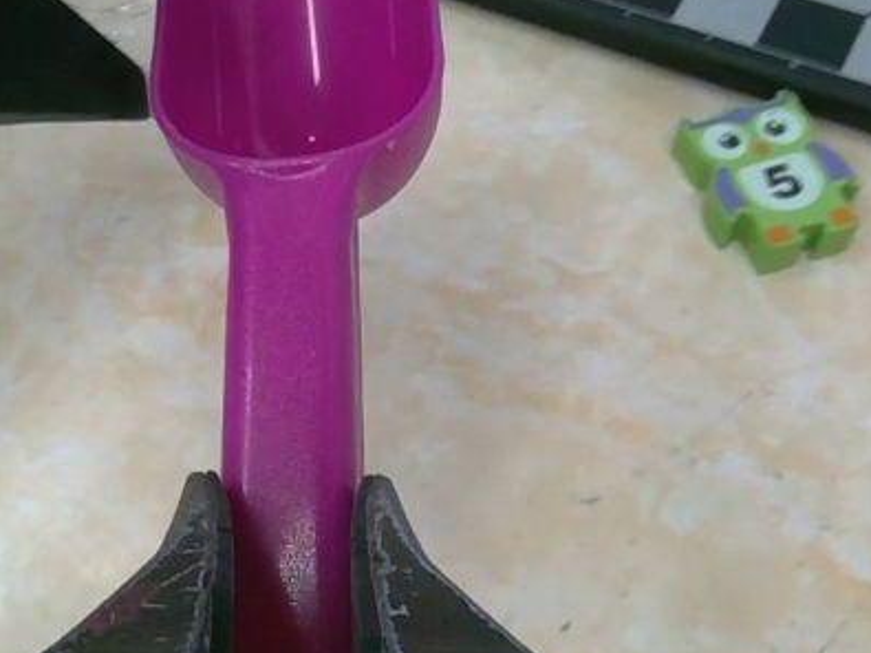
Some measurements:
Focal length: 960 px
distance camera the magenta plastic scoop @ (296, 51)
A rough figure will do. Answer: About 18 cm
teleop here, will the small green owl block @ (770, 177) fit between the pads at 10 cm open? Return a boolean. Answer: True
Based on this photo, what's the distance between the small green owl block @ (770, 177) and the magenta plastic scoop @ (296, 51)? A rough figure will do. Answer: About 26 cm
